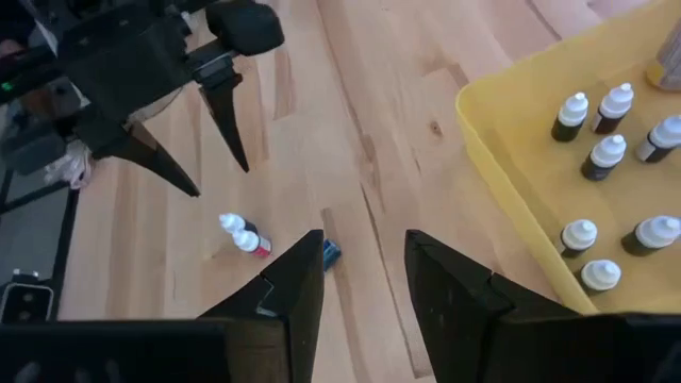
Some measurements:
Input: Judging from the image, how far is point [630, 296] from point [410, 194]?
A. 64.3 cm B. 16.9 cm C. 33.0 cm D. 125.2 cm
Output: B
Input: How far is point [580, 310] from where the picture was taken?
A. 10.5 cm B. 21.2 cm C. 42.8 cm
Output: B
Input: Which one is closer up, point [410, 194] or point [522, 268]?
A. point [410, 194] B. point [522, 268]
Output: B
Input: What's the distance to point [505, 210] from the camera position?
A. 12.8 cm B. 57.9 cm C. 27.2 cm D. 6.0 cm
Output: C
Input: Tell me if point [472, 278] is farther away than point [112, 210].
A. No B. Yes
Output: A
